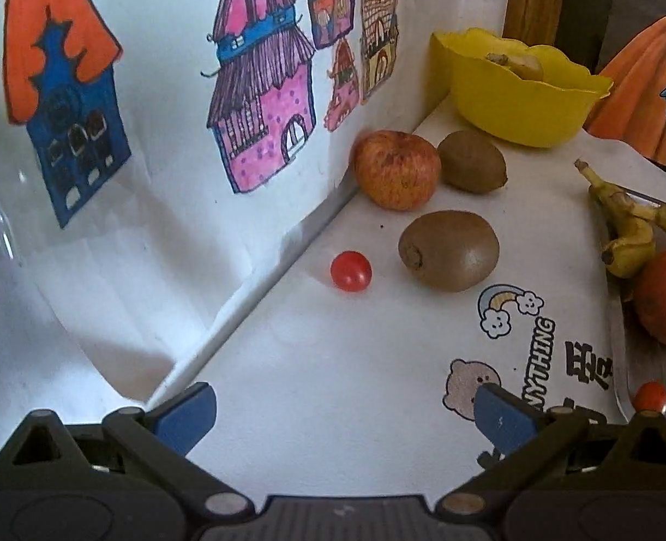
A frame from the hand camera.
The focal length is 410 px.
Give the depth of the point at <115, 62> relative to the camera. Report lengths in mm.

approx. 107 mm

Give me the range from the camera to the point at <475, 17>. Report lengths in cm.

approx. 47.5 cm

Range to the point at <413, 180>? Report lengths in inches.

approx. 11.3 in

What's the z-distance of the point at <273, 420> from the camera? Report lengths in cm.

approx. 19.2 cm

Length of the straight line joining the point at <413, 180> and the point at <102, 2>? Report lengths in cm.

approx. 23.8 cm

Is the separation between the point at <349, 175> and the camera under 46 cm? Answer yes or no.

yes

